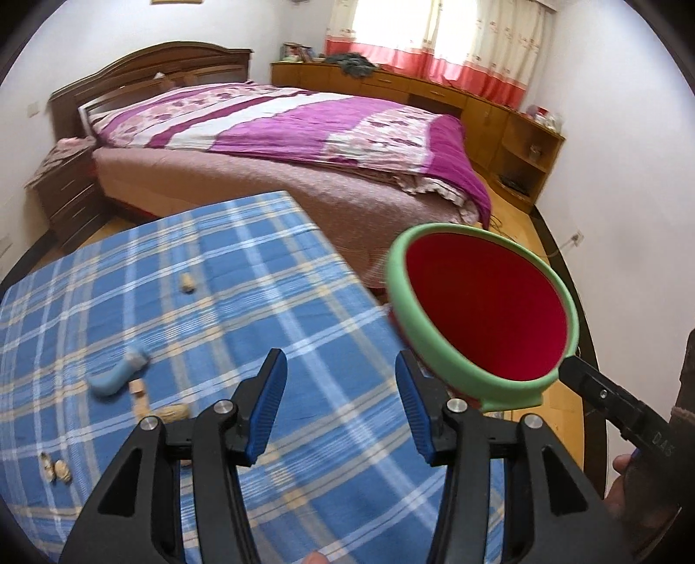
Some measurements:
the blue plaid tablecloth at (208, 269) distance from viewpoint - 0.26 metres
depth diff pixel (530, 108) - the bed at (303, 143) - 1.10 metres
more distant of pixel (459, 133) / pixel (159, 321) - pixel (459, 133)
